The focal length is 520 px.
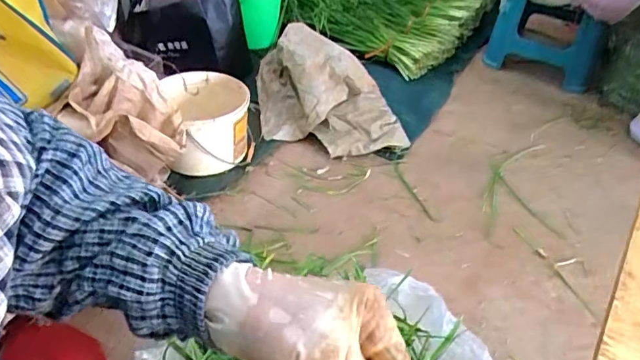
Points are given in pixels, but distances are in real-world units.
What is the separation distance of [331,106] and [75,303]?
35.02 inches

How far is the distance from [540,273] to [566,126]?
0.49m

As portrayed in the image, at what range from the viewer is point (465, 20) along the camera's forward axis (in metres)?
1.28

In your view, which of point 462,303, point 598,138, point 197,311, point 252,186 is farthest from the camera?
point 598,138

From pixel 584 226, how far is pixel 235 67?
864mm

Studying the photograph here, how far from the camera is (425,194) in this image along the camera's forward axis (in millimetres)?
1080

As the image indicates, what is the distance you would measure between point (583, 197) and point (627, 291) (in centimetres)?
86.9

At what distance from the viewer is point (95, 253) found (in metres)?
0.29

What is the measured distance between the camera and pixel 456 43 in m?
1.33

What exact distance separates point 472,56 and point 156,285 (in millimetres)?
1317

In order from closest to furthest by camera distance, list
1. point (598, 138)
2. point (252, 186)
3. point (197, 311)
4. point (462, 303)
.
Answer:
point (197, 311) → point (462, 303) → point (252, 186) → point (598, 138)

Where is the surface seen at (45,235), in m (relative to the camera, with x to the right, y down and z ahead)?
(-0.154, 0.031, 0.289)

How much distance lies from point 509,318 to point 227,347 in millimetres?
733

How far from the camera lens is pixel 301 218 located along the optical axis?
1.06 meters

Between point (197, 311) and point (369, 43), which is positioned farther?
point (369, 43)

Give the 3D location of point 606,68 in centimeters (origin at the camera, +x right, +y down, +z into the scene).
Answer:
(74.6, -29.0, 134.3)

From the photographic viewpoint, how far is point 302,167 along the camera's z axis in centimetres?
115.3

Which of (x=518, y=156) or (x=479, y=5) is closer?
(x=518, y=156)

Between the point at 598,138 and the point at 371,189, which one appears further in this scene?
the point at 598,138

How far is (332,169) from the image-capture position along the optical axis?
3.816 ft

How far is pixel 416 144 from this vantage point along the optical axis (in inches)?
48.71

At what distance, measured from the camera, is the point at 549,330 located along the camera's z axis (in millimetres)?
868

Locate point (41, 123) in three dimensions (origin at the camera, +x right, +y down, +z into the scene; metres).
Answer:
(-0.175, -0.035, 0.323)
